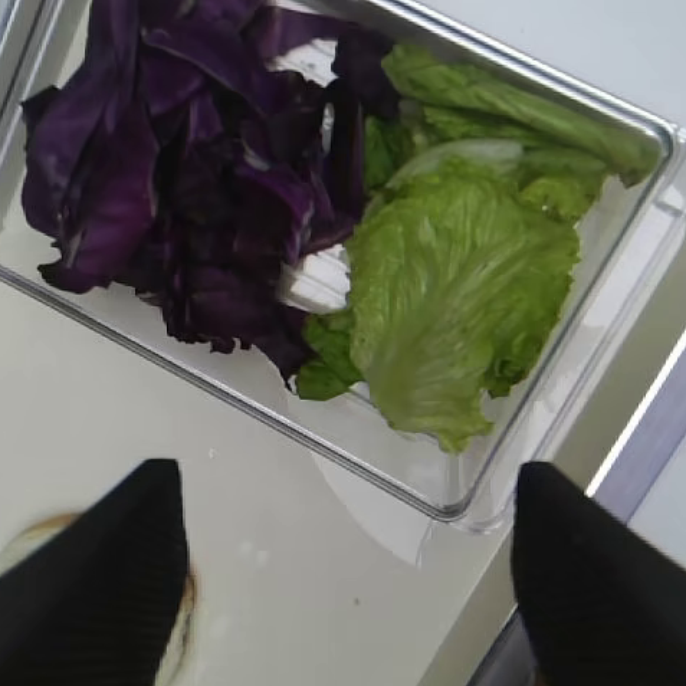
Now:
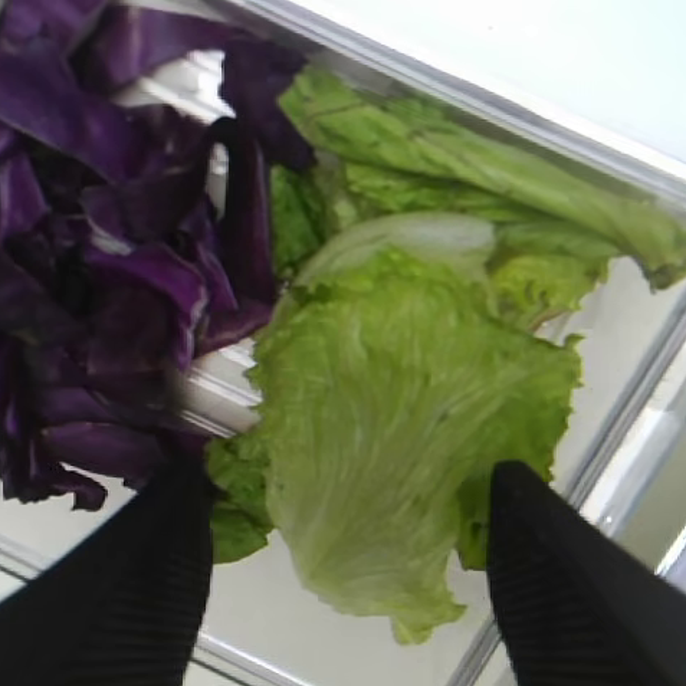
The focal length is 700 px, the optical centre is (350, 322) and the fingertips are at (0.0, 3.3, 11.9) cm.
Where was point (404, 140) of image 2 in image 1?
[465, 87]
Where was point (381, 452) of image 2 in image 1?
[439, 297]
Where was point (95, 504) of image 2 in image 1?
[227, 349]
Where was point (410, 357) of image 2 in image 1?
[463, 231]
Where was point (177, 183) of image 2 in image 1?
[305, 120]
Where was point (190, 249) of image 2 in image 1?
[305, 173]
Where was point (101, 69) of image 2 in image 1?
[252, 48]
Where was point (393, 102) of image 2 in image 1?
[456, 65]
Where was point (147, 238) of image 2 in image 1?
[280, 159]
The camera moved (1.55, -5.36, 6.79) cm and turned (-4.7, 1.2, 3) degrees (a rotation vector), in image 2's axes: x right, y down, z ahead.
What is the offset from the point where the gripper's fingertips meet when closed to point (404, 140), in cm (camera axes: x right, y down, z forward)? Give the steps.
In image 1: (465, 87)
Lens distortion: small
Corrected for the turn = (465, 87) rotated by (4.7, -1.2, -3) degrees = (439, 16)
Disparity in y = 16 - 140 = -124 px
Pixels from centre = 16 - 322 = -306 px
Depth = (focal length · move down - pixels from centre · move ahead) / disparity = (700 · (-5.36) - (-306) · 6.79) / (-124) = (-3752 - (-2077.74)) / (-124) = -1674.26 / (-124) = 13.5 cm
Right of the camera = (x - centre x) · depth / focal length = (404 - 350) · 13.5 / 700 = 1.0 cm
Down from the camera = (y - centre y) · depth / focal length = (140 - 322) · 13.5 / 700 = -3.5 cm
Offset = (right, down, depth) - fingertips = (1.0, -3.5, 13.5) - (0.0, 3.3, 11.9) = (1.0, -6.8, 1.6) cm
Is that point where the fingertips would close? no
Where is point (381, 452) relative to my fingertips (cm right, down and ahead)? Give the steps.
In image 1: (439, 297)
Lens distortion: small
Corrected for the turn = (439, 297) rotated by (4.7, -1.2, -3) degrees = (422, 235)
Disparity in y = 235 - 452 = -217 px
Pixels from centre = 235 - 322 = -87 px
Depth = (focal length · move down - pixels from centre · move ahead) / disparity = (700 · (-5.36) - (-87) · 6.79) / (-217) = (-3752 - (-590.73)) / (-217) = -3161.27 / (-217) = 14.6 cm
Right of the camera = (x - centre x) · depth / focal length = (381 - 350) · 14.6 / 700 = 0.6 cm
Down from the camera = (y - centre y) · depth / focal length = (452 - 322) · 14.6 / 700 = 2.7 cm
Offset = (right, down, depth) - fingertips = (0.6, 2.7, 14.6) - (0.0, 3.3, 11.9) = (0.6, -0.6, 2.7) cm
Is that point where the fingertips would close? no
